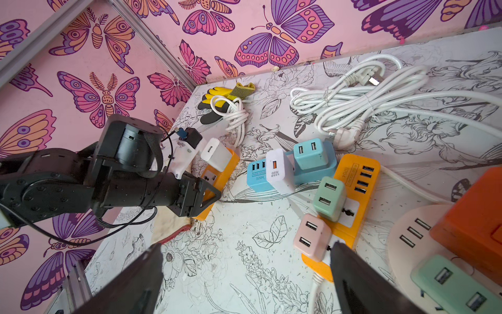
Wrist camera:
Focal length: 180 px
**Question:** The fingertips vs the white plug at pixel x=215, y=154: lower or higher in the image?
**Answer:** Lower.

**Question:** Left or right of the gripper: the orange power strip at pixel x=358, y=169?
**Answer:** Right.

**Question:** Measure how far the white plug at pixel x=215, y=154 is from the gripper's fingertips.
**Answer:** 271 millimetres.

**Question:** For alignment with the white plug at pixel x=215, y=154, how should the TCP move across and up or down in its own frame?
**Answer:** 66 millimetres to the left, 69 millimetres down.

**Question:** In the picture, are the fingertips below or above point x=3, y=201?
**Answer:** Below.

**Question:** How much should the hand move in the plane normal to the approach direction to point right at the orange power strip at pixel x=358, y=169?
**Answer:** 154 millimetres to the right, 39 millimetres down.

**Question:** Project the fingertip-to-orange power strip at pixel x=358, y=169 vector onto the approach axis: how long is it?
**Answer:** 150 millimetres.

